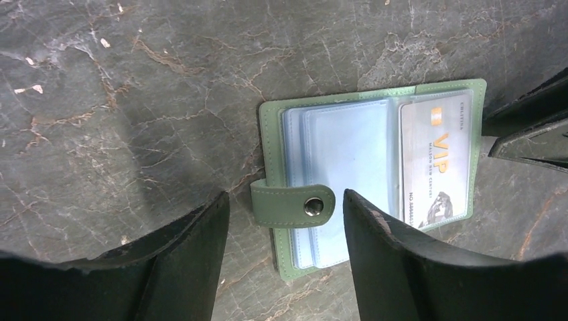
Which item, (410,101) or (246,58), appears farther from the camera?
(410,101)

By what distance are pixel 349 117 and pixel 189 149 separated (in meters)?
0.085

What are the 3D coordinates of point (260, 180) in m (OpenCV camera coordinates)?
(-0.015, 0.010, 0.156)

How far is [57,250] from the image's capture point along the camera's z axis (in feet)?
0.420

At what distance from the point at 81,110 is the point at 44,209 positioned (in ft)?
0.150

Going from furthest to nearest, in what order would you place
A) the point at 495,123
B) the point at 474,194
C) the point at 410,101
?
1. the point at 474,194
2. the point at 495,123
3. the point at 410,101

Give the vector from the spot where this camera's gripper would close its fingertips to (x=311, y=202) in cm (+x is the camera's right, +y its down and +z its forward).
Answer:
(1.3, 0.1, -0.9)

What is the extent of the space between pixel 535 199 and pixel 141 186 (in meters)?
0.322

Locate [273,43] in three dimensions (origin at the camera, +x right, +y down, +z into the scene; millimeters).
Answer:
(-8, -60, 146)

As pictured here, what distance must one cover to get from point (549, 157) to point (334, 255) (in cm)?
15.0

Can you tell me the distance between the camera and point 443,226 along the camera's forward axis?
22.1 cm

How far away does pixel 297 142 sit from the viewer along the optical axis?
151 millimetres

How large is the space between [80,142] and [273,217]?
9.2cm

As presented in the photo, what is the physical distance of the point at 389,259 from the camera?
7.9 centimetres

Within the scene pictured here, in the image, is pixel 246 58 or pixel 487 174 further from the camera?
pixel 487 174

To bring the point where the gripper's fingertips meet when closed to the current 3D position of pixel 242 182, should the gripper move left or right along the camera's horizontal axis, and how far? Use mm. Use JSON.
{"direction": "left", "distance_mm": 22}

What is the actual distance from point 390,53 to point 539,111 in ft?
0.367

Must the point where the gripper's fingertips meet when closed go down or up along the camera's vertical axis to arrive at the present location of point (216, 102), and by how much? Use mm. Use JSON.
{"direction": "up", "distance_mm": 47}

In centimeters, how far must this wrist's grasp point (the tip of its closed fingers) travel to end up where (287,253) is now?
4.0

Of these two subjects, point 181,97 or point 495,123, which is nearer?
point 181,97

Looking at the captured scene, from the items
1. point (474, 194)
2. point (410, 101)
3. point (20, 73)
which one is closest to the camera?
point (20, 73)

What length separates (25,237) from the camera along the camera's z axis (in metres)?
0.123

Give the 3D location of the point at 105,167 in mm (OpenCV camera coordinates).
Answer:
(-82, 3, 129)

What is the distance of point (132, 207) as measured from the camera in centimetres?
13.6

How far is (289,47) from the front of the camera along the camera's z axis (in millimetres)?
149

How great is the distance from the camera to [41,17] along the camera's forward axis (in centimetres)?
11.1

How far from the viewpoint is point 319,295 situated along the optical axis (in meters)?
0.189
